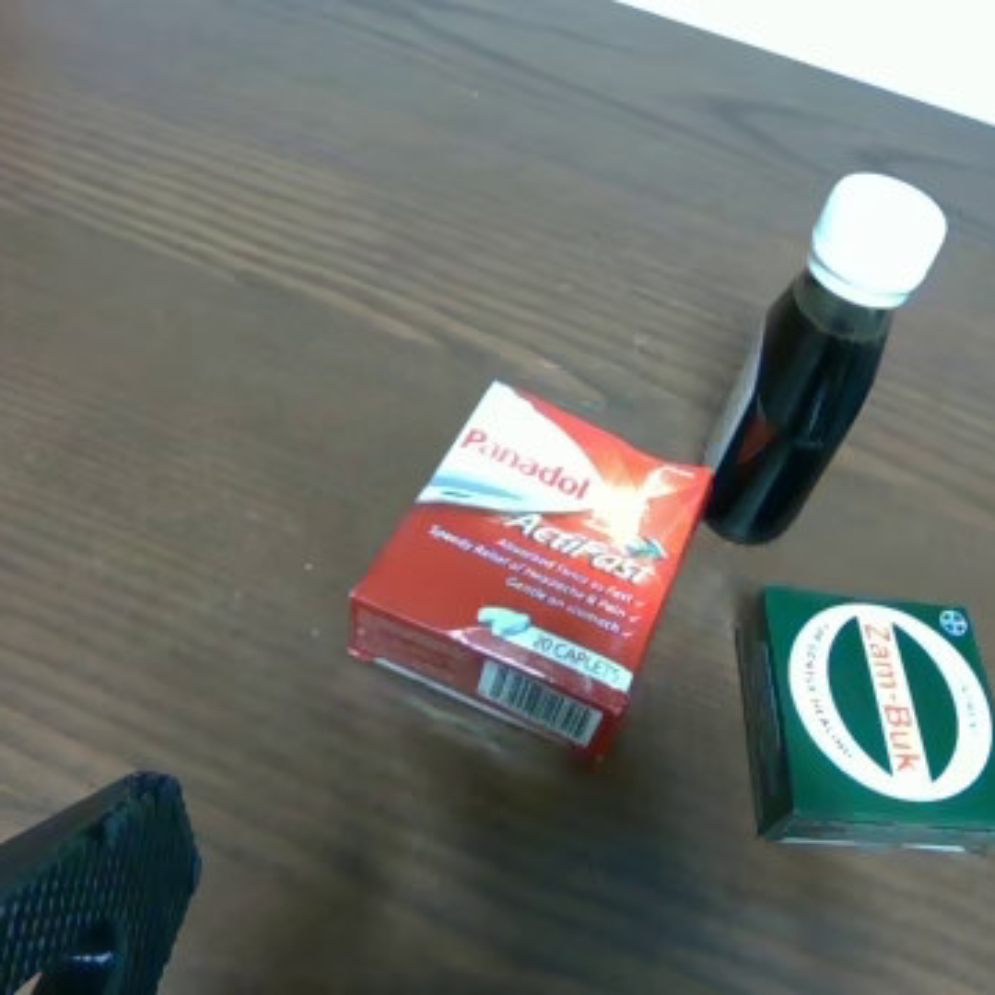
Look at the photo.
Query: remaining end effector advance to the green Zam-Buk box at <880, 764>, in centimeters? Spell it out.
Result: ten centimetres
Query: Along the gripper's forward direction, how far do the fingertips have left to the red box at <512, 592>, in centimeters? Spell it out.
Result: twelve centimetres
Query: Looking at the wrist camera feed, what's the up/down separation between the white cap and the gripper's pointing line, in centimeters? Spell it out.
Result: up by four centimetres
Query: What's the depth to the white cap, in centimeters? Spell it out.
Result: twenty-two centimetres
